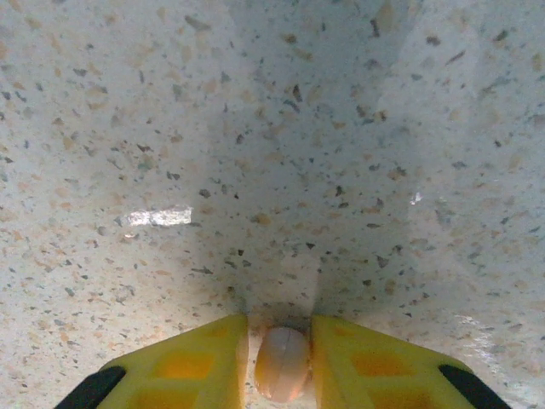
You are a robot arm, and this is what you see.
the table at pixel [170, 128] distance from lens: 6.7 centimeters.
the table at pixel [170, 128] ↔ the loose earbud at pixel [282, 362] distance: 6.4 centimeters.
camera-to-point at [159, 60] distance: 6.1 centimeters.
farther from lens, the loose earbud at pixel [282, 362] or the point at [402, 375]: The loose earbud at pixel [282, 362].
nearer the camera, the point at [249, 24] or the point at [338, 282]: The point at [249, 24].
